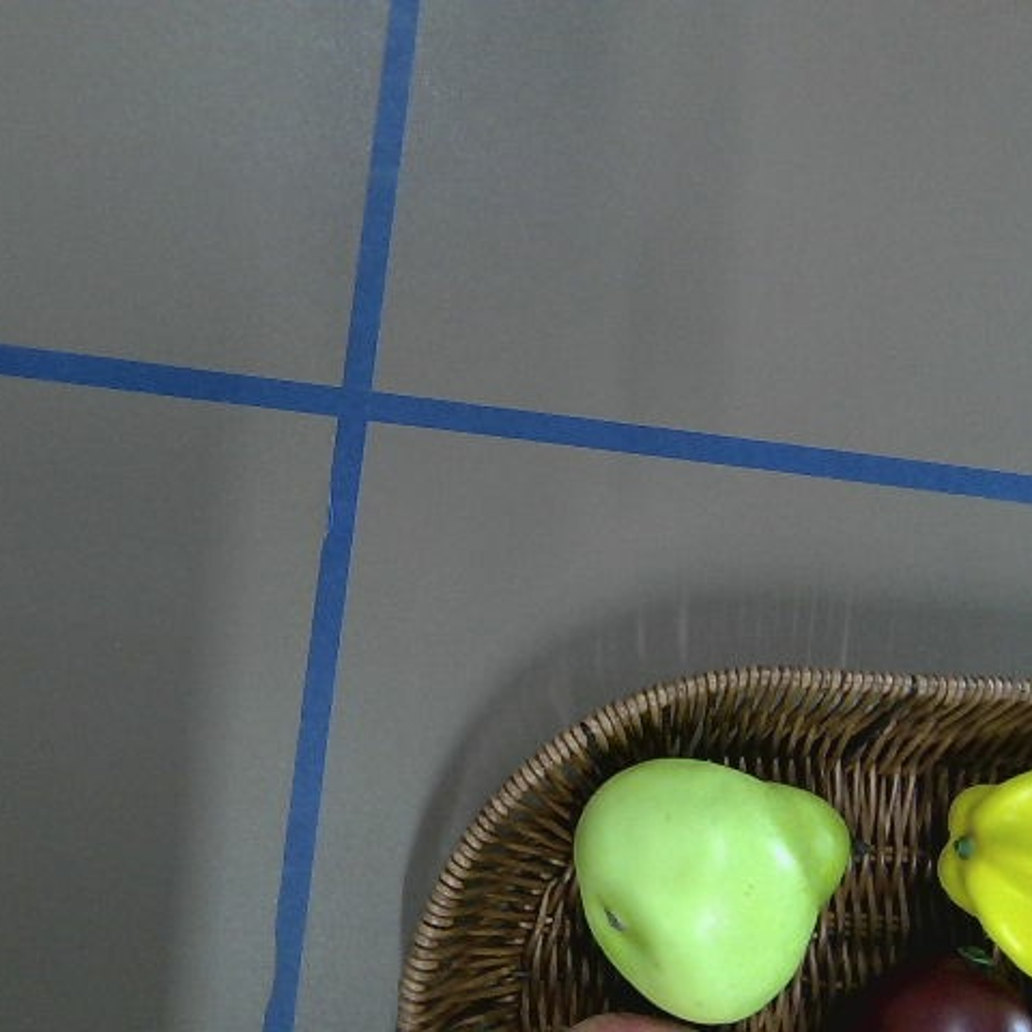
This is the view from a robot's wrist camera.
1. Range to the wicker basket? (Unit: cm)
32.6cm
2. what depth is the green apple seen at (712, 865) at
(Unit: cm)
27.9cm
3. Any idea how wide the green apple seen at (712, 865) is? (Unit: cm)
7.1cm
